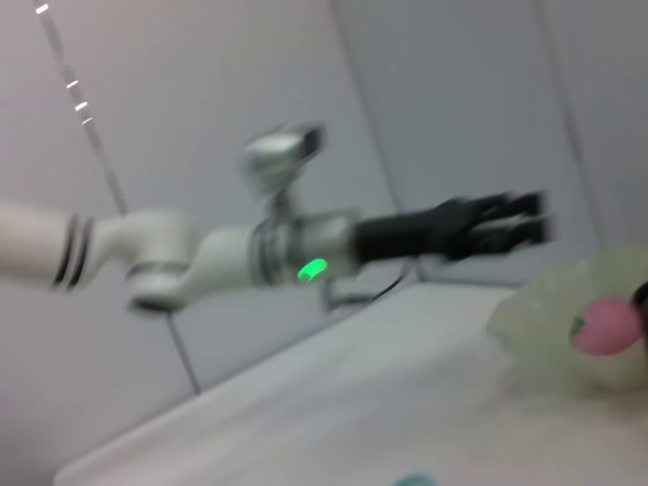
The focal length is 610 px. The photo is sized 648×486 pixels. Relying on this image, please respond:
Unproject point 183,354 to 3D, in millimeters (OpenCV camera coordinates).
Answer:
(-209, 157, 874)

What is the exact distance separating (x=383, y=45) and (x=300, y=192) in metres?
0.244

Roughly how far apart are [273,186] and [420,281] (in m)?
0.554

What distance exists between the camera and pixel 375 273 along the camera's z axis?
990 millimetres

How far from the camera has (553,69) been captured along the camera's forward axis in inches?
24.64

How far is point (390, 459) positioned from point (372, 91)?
599 mm

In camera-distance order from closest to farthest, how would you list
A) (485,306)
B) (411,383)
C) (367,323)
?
(411,383) → (485,306) → (367,323)

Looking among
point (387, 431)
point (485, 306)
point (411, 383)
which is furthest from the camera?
point (485, 306)

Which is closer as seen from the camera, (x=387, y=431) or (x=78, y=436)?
(x=387, y=431)

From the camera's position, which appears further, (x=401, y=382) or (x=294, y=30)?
(x=294, y=30)

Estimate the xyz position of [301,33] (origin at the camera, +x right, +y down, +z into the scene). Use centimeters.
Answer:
(-4.4, -31.4, 91.8)

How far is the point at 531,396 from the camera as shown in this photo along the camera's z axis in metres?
0.520

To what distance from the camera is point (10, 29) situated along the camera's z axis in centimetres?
76.5

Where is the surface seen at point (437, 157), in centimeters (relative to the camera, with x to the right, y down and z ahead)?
(15.0, -12.2, 86.1)

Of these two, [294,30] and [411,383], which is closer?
[411,383]

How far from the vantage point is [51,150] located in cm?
79.0

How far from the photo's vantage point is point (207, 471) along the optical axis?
614 mm

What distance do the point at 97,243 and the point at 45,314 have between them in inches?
11.55

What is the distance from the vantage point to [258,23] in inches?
35.09

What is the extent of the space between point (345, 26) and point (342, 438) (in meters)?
0.626

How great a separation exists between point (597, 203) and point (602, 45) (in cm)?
16.2

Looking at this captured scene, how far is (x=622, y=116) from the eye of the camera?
57.9 cm

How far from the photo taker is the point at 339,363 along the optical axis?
2.533 ft
